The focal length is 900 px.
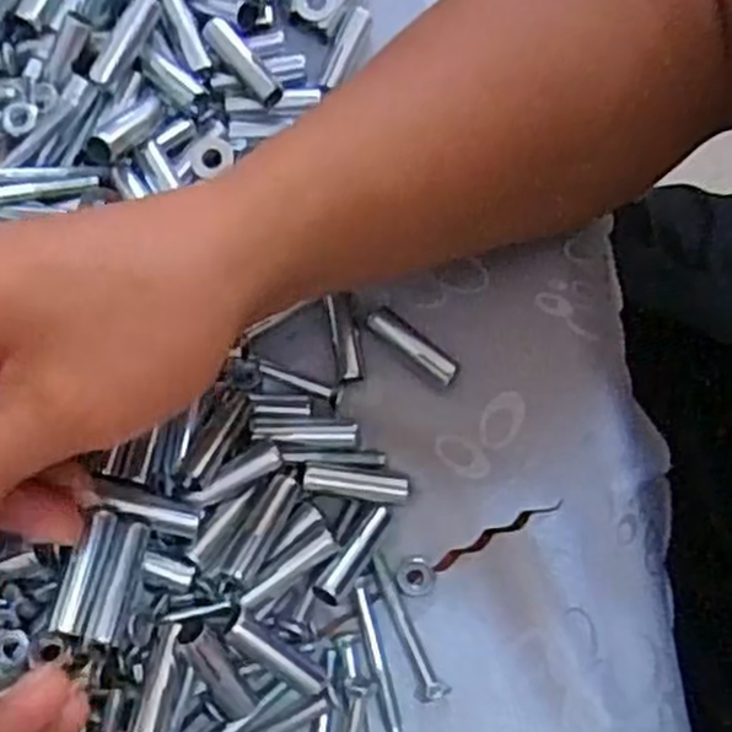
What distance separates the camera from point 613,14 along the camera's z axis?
30.0cm

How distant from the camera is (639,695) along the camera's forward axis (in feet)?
1.04

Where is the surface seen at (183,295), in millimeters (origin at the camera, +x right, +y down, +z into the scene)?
(-48, -18, 237)

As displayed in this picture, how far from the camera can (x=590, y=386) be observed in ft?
1.15

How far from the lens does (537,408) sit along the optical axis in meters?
0.34

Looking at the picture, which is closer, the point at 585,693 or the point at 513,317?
the point at 585,693

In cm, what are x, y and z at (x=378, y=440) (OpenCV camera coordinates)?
(0.5, 2.8, 33.7)

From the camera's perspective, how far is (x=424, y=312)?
35.3 cm

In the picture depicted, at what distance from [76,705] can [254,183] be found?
0.16 m

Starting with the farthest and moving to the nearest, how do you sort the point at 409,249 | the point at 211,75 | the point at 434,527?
the point at 211,75, the point at 434,527, the point at 409,249

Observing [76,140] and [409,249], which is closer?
[409,249]

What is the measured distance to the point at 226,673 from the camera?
309 mm

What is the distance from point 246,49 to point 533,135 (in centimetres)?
12.5

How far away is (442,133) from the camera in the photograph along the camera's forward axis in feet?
0.93

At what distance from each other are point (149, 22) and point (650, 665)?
0.30 metres

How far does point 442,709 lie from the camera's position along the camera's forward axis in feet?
1.03

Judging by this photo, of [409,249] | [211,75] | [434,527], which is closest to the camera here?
[409,249]

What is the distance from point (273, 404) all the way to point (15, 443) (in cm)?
11.8

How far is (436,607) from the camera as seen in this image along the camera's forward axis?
1.053 ft

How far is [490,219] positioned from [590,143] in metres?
0.04

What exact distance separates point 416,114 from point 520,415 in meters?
0.12

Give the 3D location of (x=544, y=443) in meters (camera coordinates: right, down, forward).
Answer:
(0.068, 0.030, 0.340)

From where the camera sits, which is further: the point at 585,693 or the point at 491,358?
the point at 491,358
